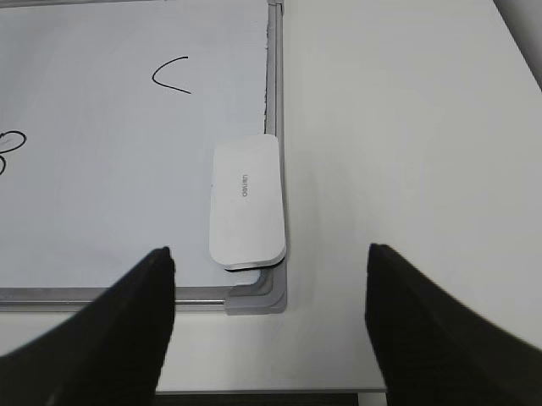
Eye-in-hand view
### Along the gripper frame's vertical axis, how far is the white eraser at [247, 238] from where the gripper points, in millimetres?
down: 94 millimetres

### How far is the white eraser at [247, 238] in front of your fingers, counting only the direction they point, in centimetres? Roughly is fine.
17 centimetres

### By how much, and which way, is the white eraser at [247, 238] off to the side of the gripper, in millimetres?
left: 13 millimetres

